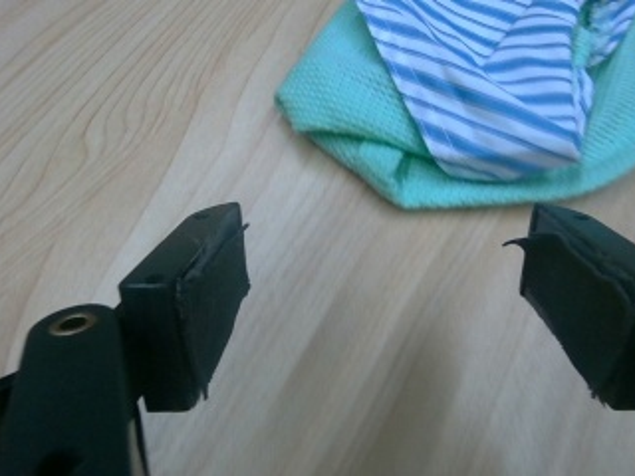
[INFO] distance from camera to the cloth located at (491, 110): 0.141 meters
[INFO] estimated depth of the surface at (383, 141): 0.151 meters
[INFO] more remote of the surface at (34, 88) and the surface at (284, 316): The surface at (34, 88)
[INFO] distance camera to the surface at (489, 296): 0.135 meters
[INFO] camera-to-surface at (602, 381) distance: 0.072 meters
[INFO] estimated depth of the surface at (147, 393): 0.078 meters
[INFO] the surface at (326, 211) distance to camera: 0.152 meters
